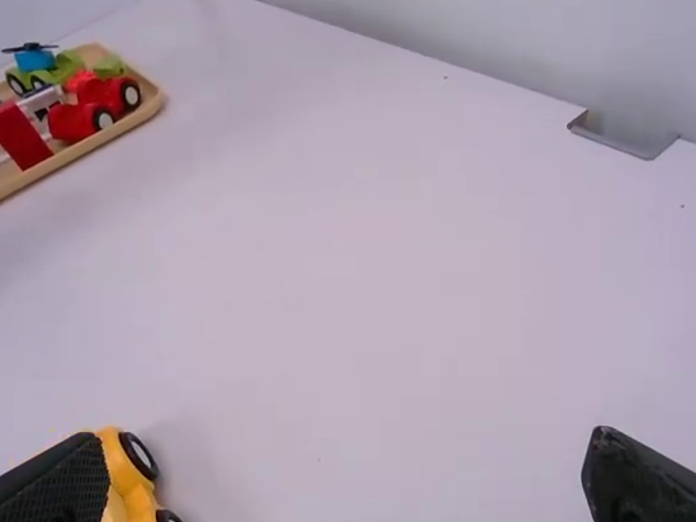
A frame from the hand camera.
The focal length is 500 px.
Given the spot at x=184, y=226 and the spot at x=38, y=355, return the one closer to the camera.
the spot at x=38, y=355

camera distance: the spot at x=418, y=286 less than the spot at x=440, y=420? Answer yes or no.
no

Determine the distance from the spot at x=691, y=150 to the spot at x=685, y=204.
54mm

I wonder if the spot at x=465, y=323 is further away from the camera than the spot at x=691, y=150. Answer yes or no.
no

